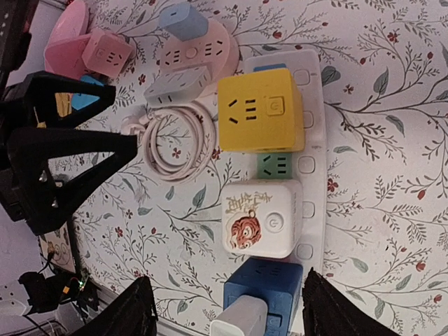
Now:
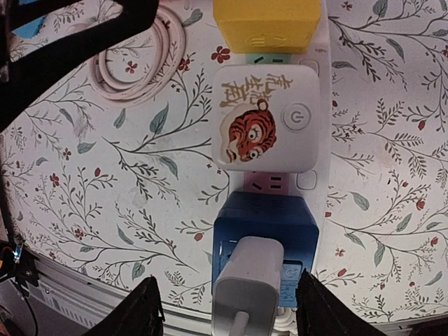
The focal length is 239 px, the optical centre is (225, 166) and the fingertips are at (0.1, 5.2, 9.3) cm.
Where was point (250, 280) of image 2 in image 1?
[228, 325]
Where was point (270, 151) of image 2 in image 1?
[257, 244]
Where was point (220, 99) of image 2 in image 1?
[225, 208]
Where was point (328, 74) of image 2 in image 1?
[323, 166]
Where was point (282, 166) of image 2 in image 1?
[265, 254]
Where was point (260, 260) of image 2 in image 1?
[241, 313]
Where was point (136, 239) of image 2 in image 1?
[182, 283]
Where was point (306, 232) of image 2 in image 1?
[283, 296]
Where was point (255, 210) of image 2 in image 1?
[253, 276]
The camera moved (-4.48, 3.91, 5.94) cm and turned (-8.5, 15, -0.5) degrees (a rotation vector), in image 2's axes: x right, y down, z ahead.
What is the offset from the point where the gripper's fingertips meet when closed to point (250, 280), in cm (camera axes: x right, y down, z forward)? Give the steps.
Same point in image 1: (228, 325)
Lens distortion: large, but it mostly cancels out here
With the camera's turn undone = (228, 325) rotated by (8.5, -15, 0.5) degrees = (165, 282)
Parallax in x = 165 - 250 = -85 px
Pixels from centre = 165 - 225 = -60 px
Depth = (focal length × move right - pixels from centre × move ahead) / parallax = (239 × (-4.48) - (-60) × 5.94) / (-85) = (-1070.72 - (-356.4)) / (-85) = -714.32 / (-85) = 8.4 cm
Right of the camera ≈ 1.0 cm
Down from the camera ≈ 4.3 cm
Offset = (right, down, depth) - fingertips = (1.0, 4.3, 8.4) - (0.1, 5.2, 9.3) = (0.9, -0.9, -0.9) cm
Between the fingers? maybe
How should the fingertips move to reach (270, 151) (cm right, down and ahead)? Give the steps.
Same point in image 1: (257, 244)
Lens distortion: small
With the camera's turn undone = (257, 244) rotated by (8.5, -15, 0.5) degrees = (193, 206)
Parallax in x = 193 - 270 = -77 px
Pixels from centre = 193 - 225 = -32 px
Depth = (focal length × move right - pixels from centre × move ahead) / parallax = (239 × (-4.48) - (-32) × 5.94) / (-77) = (-1070.72 - (-190.08)) / (-77) = -880.64 / (-77) = 11.4 cm
Right of the camera = (x - centre x) × depth / focal length = (270 - 225) × 11.4 / 239 = 2.1 cm
Down from the camera = (y - centre y) × depth / focal length = (151 - 166) × 11.4 / 239 = -0.7 cm
Offset = (right, down, depth) - fingertips = (2.1, -0.7, 11.4) - (0.1, 5.2, 9.3) = (2.0, -5.9, 2.1) cm
Between the fingers? no
